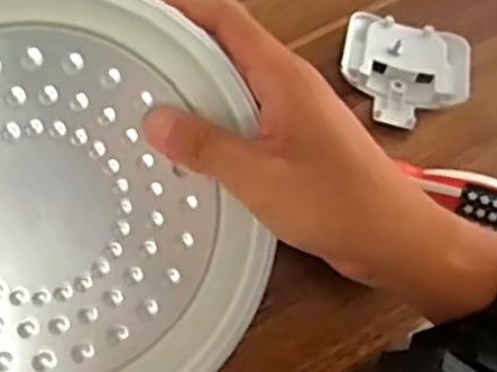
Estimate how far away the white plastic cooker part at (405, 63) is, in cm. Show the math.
Edges: (339, 70), (470, 70)
Real size ≈ 8.0 cm
Size in the image = 470 - 339 = 131 px
Focal length ≈ 760 px
Distance from the camera = focal length × real size / size in the image = 760 × 8.0 / 131 = 46.4 cm
